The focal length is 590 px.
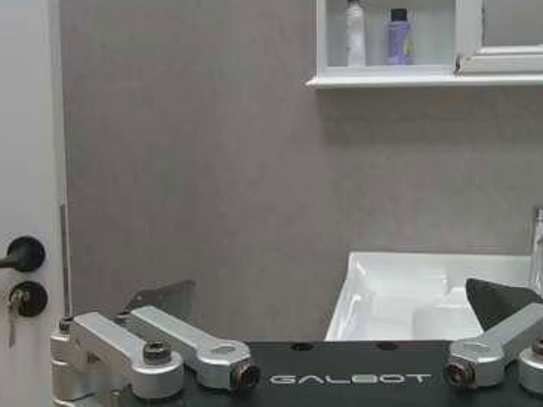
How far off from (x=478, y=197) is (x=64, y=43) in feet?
3.180

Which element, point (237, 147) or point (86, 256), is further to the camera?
point (86, 256)

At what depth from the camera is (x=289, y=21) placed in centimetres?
127.7

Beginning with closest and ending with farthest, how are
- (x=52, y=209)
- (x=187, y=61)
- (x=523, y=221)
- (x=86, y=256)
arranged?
(x=52, y=209) → (x=523, y=221) → (x=187, y=61) → (x=86, y=256)

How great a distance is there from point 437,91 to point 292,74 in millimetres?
323

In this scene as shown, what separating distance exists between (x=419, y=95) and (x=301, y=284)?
1.681 feet

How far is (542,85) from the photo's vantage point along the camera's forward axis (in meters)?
1.174

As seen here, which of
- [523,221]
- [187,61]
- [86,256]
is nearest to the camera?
[523,221]

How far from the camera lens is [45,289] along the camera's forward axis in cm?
83.8

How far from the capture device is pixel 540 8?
108.1cm

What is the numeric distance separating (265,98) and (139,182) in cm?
37.5

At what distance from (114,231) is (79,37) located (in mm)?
481

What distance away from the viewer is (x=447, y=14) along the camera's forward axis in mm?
1195

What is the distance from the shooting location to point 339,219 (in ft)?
4.355

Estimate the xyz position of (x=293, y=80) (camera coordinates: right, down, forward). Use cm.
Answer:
(5.1, -27.9, 129.8)

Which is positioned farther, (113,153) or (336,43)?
(113,153)

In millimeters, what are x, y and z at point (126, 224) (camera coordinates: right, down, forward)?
(-354, 49, 1452)

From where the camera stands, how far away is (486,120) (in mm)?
1216

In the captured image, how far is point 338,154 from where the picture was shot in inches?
51.28

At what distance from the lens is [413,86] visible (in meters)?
1.125

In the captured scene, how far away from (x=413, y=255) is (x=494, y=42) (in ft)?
1.601

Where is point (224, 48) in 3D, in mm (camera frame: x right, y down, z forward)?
(-109, -359, 1321)

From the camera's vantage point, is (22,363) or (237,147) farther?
(237,147)
